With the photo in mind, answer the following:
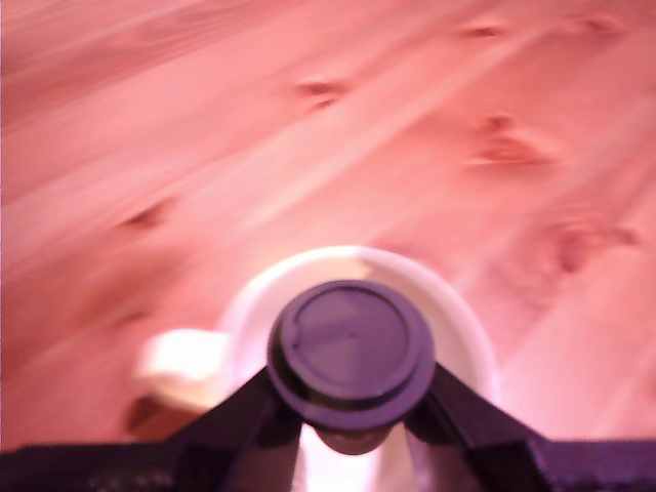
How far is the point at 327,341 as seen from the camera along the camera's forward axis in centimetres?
10.0

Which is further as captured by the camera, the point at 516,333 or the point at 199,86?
the point at 199,86

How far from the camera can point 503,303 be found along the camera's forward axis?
0.813ft

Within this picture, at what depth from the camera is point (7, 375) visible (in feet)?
0.656

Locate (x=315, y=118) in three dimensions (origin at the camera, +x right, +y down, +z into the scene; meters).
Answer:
(-0.010, -0.087, 0.305)

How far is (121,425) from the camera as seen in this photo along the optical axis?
195 millimetres

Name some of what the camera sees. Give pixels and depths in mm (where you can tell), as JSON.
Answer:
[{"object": "coffee capsule", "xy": [351, 339], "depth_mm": 100}, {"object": "coffee cup", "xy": [461, 339]}]

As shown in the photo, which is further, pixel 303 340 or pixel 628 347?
pixel 628 347

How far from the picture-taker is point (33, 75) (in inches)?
11.60

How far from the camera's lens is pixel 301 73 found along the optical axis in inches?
12.84

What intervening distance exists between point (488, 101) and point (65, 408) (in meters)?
0.315

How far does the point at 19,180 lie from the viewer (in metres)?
0.252

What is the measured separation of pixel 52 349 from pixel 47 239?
6.0 centimetres

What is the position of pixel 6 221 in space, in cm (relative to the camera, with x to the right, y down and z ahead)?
(-16.6, -1.5, 23.8)

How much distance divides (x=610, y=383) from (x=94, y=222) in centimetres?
27.5

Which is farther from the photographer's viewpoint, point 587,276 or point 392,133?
point 392,133

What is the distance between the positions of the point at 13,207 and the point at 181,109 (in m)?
0.111

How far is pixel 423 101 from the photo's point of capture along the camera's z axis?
1.066 ft
